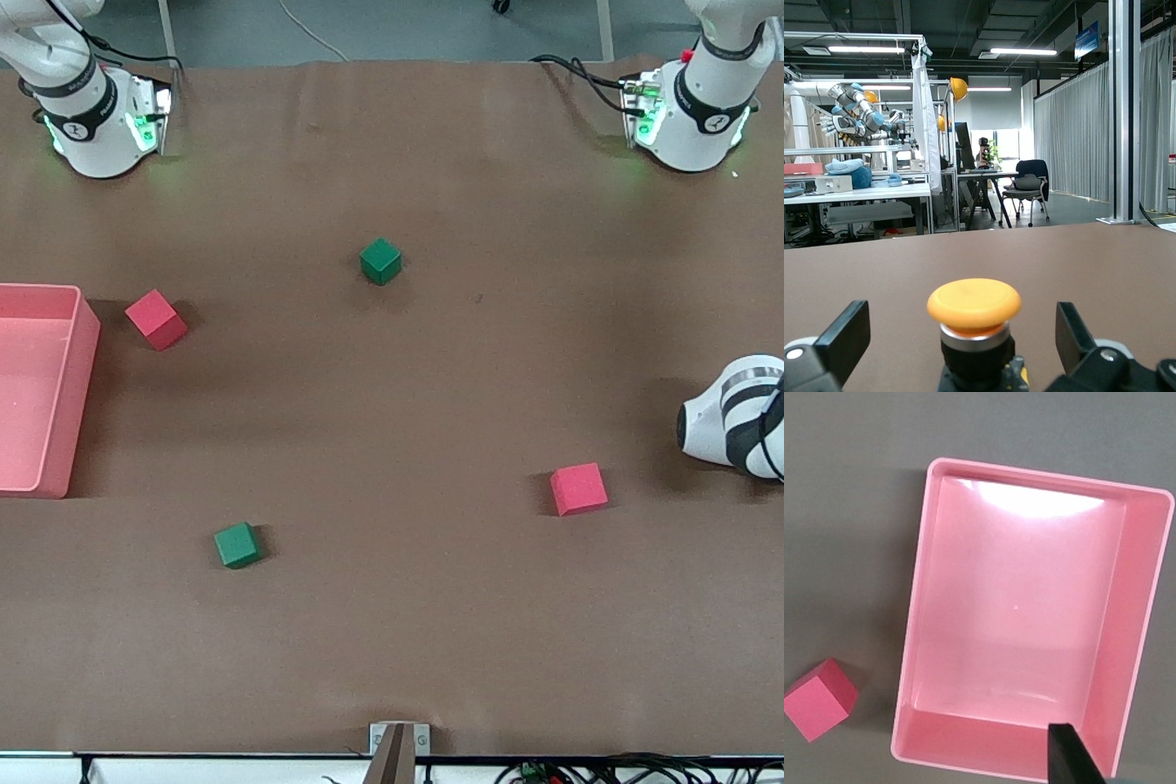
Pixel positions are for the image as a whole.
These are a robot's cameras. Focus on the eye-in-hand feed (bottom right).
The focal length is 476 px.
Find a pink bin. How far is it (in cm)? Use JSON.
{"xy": [1134, 620], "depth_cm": 49.3}
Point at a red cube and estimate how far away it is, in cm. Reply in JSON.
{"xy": [818, 700], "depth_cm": 53.8}
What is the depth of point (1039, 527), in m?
0.56
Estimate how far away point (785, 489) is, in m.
0.56
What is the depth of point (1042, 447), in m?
0.54
